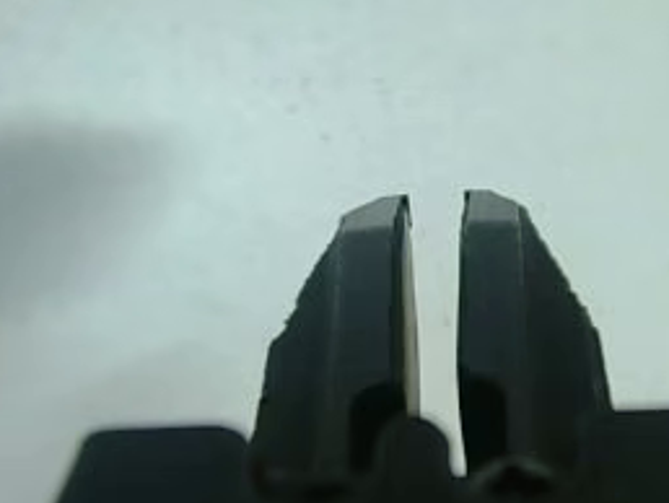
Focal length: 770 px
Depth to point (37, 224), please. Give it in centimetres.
14.5 cm.
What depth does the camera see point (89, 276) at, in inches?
6.0 in.
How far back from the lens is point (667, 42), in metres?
0.264 m.
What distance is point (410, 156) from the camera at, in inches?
7.8 in.
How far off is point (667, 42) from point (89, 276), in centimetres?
21.5 cm.
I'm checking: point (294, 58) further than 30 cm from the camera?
No.
